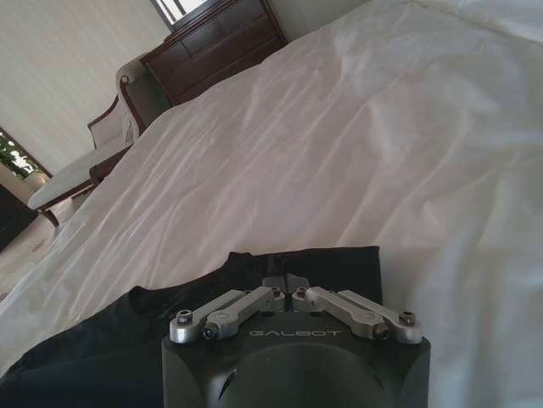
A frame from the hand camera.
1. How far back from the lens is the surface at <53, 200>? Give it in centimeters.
339.9 centimeters
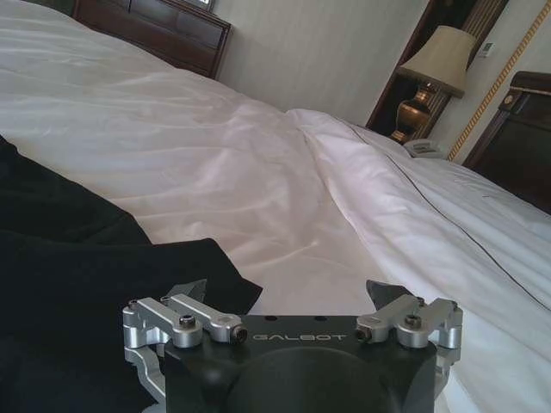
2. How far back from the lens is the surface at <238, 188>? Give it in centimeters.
50.5 centimeters
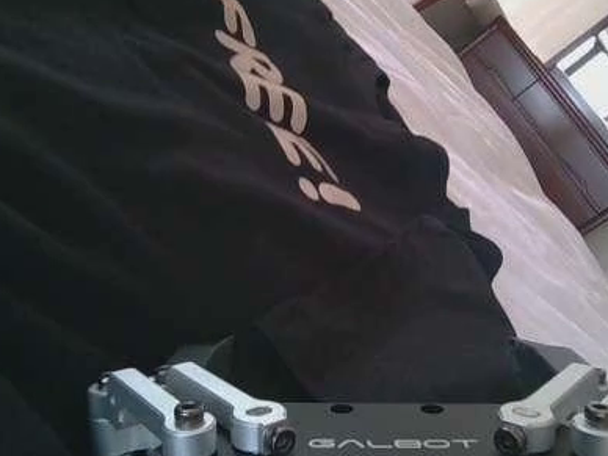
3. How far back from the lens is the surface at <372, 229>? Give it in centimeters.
33.1 centimeters
